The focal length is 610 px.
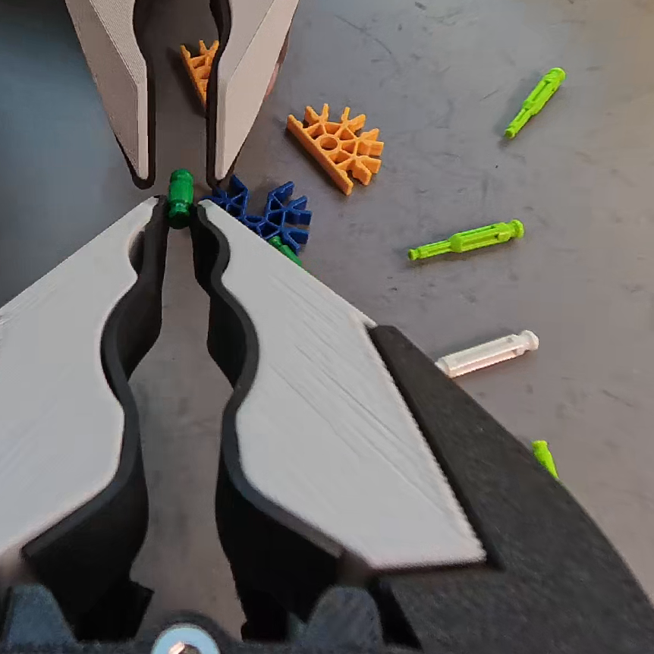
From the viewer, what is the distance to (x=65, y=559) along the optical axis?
64 millimetres

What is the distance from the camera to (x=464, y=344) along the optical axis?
0.658 feet

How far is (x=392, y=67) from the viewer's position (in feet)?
0.801

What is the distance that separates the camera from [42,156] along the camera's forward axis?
20.6 cm

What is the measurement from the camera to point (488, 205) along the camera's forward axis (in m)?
0.222

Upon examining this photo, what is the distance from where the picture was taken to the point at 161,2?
24.5 centimetres

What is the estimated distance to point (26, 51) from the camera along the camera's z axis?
0.225 meters

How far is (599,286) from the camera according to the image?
0.705 feet
